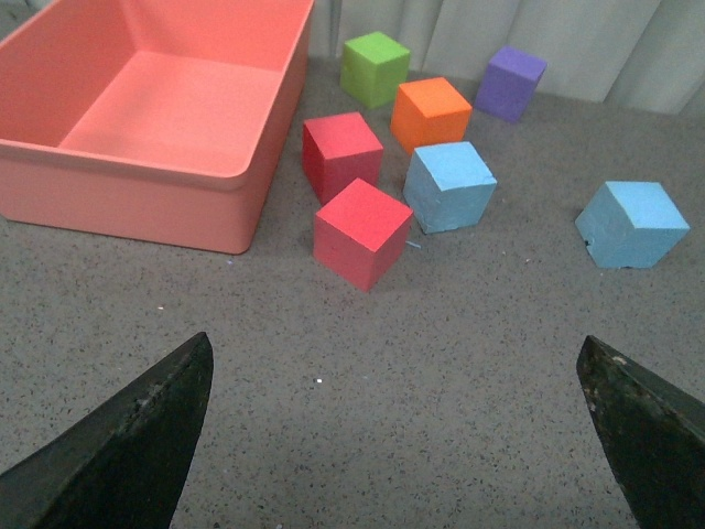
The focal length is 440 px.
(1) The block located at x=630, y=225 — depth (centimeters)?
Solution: 39.0 cm
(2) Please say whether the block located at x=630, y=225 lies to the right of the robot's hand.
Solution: Yes
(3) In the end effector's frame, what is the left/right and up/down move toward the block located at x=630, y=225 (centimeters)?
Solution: Right by 24.0 cm, down by 9.3 cm
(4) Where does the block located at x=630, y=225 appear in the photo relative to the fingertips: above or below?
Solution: Above
